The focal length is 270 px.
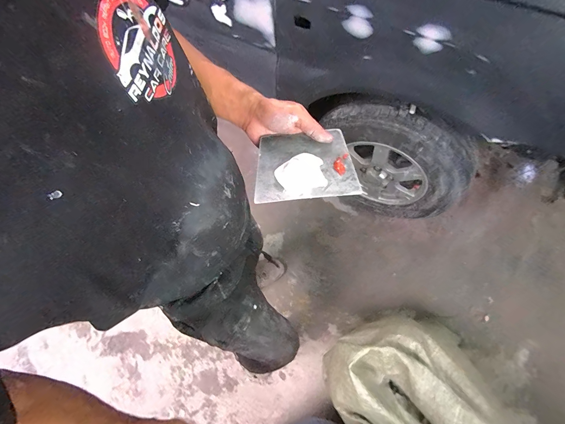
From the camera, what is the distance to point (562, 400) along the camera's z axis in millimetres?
1035

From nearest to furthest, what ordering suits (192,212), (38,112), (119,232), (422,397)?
(38,112) < (119,232) < (192,212) < (422,397)

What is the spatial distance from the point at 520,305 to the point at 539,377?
0.275 meters

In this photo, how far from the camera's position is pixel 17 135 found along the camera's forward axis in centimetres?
14.7

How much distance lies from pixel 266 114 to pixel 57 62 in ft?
0.754

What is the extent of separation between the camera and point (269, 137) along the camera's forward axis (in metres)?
0.378

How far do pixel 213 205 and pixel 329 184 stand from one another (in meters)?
0.157

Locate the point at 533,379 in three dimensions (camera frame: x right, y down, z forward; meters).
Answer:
(1.015, 0.678, 1.078)

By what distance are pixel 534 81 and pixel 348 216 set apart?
92.5cm

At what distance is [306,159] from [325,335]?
3.338 feet

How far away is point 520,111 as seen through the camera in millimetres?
628

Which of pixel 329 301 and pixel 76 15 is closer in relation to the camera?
pixel 76 15

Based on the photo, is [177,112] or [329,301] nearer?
[177,112]

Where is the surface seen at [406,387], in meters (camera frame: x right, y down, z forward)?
(0.318, 0.449, 0.679)

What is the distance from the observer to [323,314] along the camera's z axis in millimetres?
1203

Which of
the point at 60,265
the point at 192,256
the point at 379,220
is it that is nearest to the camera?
the point at 60,265

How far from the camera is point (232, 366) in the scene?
1.137 m

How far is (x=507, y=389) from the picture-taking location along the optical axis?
106.0 cm

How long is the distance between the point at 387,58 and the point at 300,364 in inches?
44.98

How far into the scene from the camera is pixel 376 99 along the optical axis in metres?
0.827

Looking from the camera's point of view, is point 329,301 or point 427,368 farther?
point 329,301

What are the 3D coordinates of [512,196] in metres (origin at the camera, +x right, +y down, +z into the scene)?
(1.199, -0.080, 1.398)

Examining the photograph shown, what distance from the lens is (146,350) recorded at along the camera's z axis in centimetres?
118.4
